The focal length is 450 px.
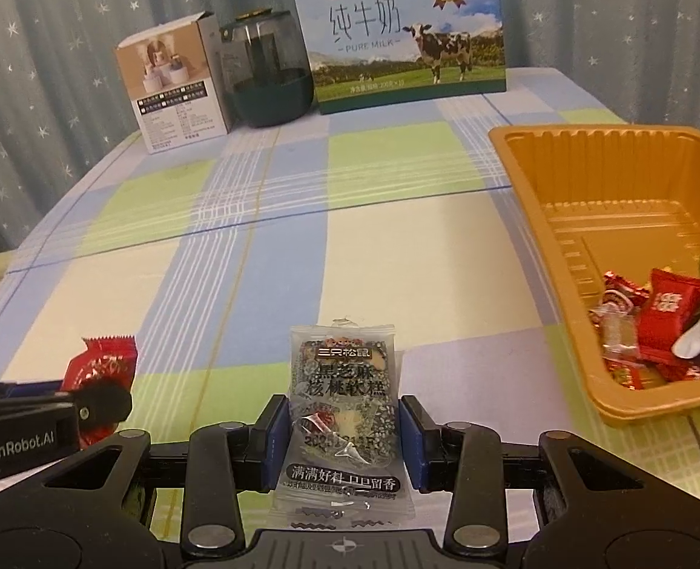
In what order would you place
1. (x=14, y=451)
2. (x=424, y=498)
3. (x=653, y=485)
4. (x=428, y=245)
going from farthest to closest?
(x=428, y=245), (x=424, y=498), (x=14, y=451), (x=653, y=485)

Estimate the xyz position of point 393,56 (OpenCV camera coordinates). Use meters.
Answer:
(0.060, -0.312, 0.562)

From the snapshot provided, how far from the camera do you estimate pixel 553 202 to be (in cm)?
35.9

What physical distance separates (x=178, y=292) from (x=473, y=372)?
245 mm

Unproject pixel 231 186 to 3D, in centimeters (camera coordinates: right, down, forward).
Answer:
(-13.0, -10.8, 48.2)

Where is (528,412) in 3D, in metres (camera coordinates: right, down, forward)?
(0.097, 0.069, 0.224)

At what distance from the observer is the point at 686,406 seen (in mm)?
140

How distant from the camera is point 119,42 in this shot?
2.360 feet

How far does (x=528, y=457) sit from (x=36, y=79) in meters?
1.078

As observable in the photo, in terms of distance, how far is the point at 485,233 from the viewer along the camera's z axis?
350 millimetres

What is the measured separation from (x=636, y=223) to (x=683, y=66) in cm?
80.3

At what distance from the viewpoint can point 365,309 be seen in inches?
12.18

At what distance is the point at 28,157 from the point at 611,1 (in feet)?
4.367

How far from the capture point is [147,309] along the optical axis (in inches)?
13.80

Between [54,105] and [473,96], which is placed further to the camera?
[54,105]

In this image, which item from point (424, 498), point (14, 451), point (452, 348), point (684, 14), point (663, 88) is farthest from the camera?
point (663, 88)

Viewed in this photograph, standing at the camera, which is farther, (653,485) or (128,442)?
(128,442)

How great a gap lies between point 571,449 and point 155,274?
15.09 inches

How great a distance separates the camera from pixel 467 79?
1.902 ft

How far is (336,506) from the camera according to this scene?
4.78 inches

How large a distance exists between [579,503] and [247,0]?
3.019 feet

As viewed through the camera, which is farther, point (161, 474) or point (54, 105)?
point (54, 105)

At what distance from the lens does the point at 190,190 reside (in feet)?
1.638
